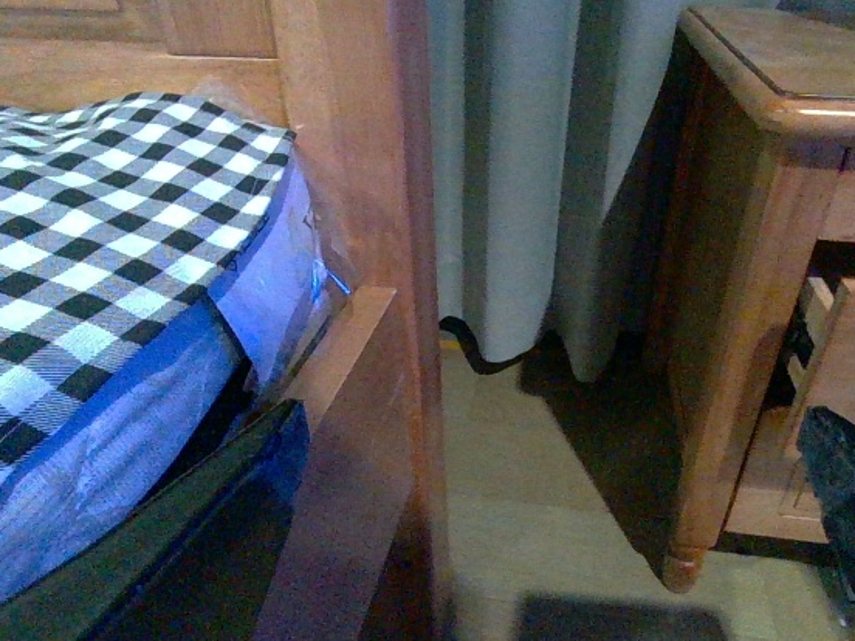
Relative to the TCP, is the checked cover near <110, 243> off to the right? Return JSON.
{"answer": false}

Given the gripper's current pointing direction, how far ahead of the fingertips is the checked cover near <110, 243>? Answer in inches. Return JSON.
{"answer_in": 4.4}

